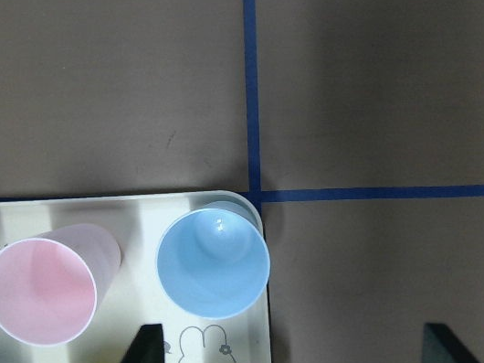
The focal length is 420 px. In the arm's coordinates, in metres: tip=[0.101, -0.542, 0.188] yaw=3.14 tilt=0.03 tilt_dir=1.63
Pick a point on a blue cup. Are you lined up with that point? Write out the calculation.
Blue cup: at (212, 256)
Spot straight below the gripper: (279, 218)
Offset right in the image ≈ -0.055 m
Offset up in the image ≈ -0.029 m
Image right, in the arm's axes = (cos(yaw), sin(yaw)) = (cos(3.14), sin(3.14)) = (-1.000, 0.002)
Image up, in the arm's axes = (-sin(yaw), cos(yaw)) = (-0.002, -1.000)
Move = offset right × image right + offset up × image up = -0.055 × (-1.000, 0.002) + (-0.029) × (-0.002, -1.000) = (0.055, 0.029) m
New position = tip + move = (0.101, -0.542) + (0.055, 0.029) = (0.156, -0.513) m
Distance to move = √(0.055² + 0.029²) = 0.062 m
Lined up (within 0.02 m)? 0.062 ≥ 0.02, so no
